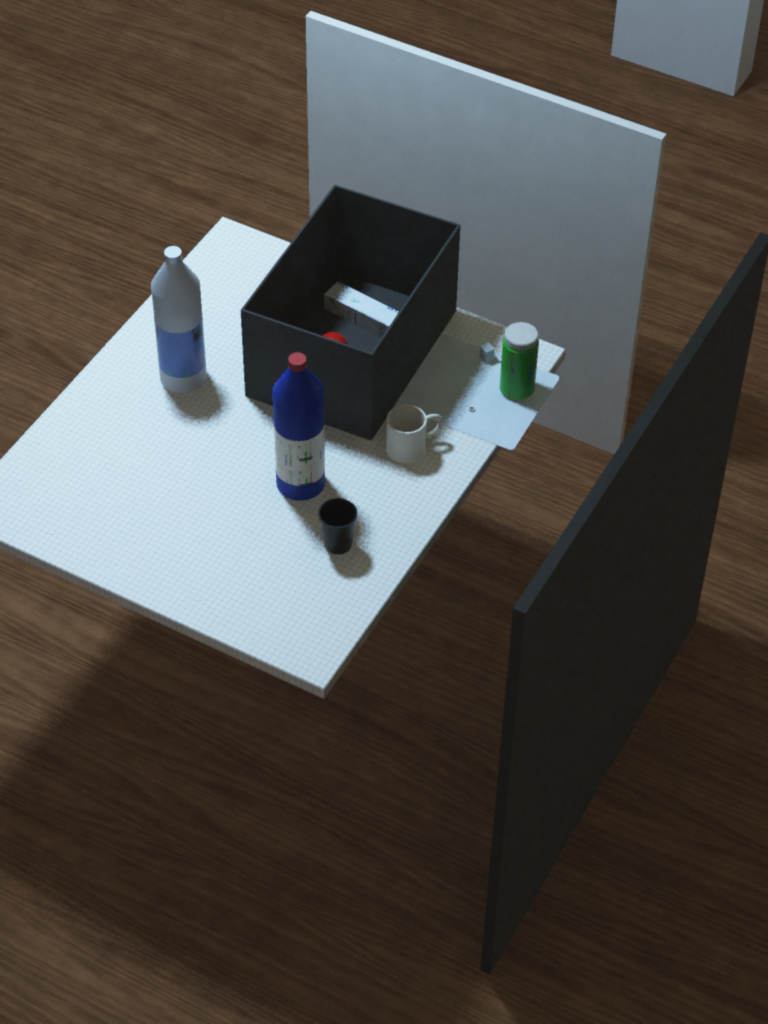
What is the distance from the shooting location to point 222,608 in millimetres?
3626

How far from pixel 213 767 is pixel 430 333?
95.0 centimetres

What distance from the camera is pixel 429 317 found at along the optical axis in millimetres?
3962

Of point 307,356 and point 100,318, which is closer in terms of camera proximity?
point 307,356

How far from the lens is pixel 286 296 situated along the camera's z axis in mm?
3969

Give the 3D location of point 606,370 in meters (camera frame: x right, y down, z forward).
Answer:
(0.476, -0.303, 4.562)

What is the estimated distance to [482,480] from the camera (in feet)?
15.338

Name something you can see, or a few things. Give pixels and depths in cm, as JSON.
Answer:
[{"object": "mug", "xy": [408, 433], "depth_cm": 379.0}, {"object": "jar", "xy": [519, 361], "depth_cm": 387.3}]

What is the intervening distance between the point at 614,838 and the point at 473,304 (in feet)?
4.049

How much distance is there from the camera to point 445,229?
396.6cm

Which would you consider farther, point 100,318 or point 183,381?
point 100,318

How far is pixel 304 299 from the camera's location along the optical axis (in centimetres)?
406.4

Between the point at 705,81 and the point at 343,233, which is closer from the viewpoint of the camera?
the point at 343,233

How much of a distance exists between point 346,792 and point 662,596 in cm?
72.4

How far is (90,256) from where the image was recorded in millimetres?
5137

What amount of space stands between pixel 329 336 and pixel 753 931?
1354mm

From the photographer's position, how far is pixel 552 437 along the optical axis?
4.762 metres

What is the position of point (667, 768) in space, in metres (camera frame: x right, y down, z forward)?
(0.556, 0.503, 4.182)
